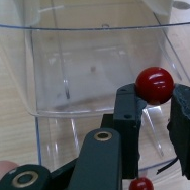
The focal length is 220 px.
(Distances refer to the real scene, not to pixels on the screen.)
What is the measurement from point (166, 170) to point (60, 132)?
4.38 inches

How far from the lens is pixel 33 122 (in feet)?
0.793

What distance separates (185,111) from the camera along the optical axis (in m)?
0.081

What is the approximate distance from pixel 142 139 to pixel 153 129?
0.059 feet

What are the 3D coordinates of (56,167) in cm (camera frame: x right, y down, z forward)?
(-3.3, 6.5, 20.3)

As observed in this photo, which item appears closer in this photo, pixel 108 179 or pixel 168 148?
pixel 108 179

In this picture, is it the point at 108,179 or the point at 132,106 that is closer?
the point at 108,179

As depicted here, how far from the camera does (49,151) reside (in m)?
0.215

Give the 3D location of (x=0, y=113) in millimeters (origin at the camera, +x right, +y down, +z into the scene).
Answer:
(-99, 20, 254)

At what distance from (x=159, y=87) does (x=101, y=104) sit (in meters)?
0.065

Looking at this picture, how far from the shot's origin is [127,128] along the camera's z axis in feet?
0.255

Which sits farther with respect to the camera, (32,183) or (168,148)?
(168,148)

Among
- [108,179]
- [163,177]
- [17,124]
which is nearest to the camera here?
[108,179]

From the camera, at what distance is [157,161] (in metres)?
0.199

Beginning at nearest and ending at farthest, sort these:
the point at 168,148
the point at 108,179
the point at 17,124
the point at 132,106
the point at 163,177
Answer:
the point at 108,179 < the point at 132,106 < the point at 163,177 < the point at 168,148 < the point at 17,124

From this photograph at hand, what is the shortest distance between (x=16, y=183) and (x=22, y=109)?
0.205 metres

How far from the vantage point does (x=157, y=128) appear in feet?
0.741

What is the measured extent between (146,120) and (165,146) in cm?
3.7

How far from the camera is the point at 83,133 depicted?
0.228 metres

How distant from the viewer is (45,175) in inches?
2.45

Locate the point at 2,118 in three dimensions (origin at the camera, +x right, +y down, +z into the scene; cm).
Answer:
(-9.5, 2.5, 24.8)

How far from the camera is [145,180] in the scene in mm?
140
